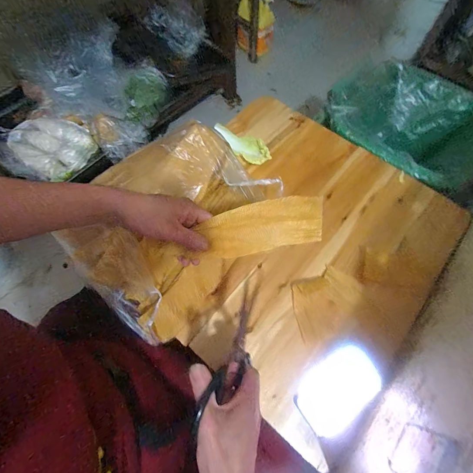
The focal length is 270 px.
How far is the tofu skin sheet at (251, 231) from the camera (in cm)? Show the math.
Endpoints: (193, 230), (322, 203)
Physical span ≈ 18.9 cm
Apparent span = √((322 − 193)² + (230 − 203)²) = 132 px
Depth = focal length × physical span ÷ apparent span = 270 × 18.9 ÷ 132 = 38.7 cm
